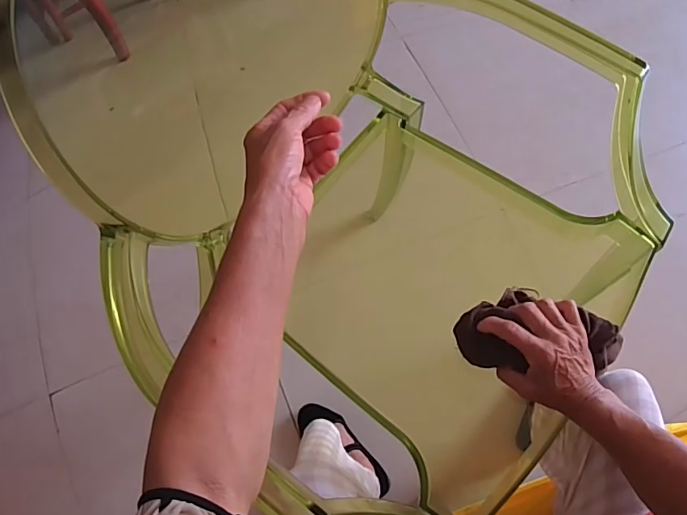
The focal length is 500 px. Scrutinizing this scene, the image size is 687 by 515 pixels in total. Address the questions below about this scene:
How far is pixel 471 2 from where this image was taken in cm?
47.9

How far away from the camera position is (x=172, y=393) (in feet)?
0.990

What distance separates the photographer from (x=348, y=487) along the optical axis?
1.676 ft

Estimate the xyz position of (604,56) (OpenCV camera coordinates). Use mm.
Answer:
(268, -219, 442)

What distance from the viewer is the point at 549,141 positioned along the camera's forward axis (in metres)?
1.141

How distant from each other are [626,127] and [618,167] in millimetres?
55

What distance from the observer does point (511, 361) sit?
486 mm

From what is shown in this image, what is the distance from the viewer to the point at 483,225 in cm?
107.3

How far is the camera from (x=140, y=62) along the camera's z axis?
1.426m

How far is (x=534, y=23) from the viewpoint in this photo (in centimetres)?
46.2

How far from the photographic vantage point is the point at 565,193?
109.1 centimetres

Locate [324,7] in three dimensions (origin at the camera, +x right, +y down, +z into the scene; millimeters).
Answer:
(-68, -700, 1267)

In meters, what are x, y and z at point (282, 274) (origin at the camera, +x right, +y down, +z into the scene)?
(-0.043, 0.012, 0.354)
